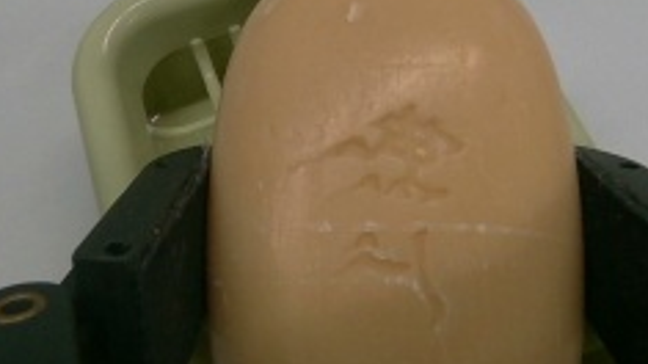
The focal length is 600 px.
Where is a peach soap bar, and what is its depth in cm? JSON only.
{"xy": [395, 321], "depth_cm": 7.3}
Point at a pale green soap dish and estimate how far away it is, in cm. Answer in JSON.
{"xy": [161, 37], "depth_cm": 12.6}
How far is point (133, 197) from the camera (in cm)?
8.1
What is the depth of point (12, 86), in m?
0.153
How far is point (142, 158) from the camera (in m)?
0.115
